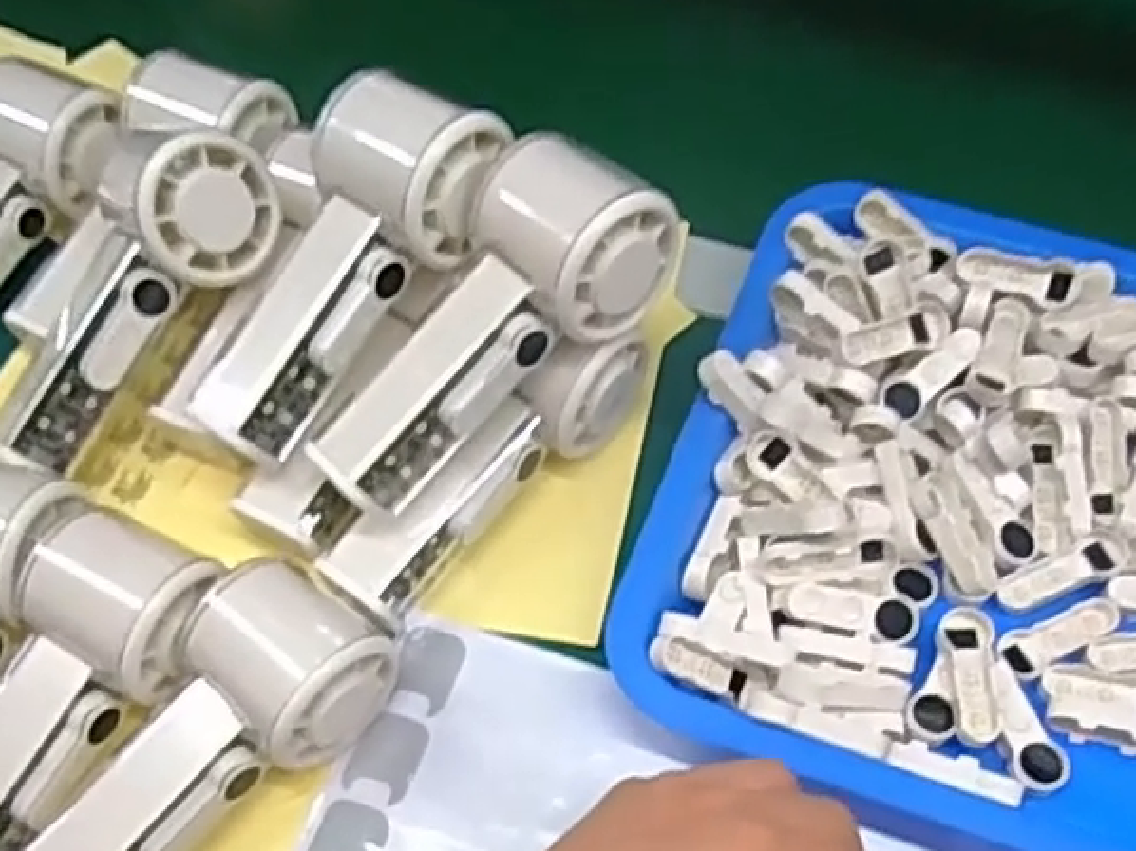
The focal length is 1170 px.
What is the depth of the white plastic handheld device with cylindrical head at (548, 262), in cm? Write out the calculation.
Endpoints: (606, 160), (384, 507)
Actual span ≈ 15.1 cm
Span in the image = √((606 - 384)² + (507 - 160)²) = 412 px
Distance from the camera = focal length × actual span / span in the image = 1170 × 15.1 / 412 = 42.9 cm
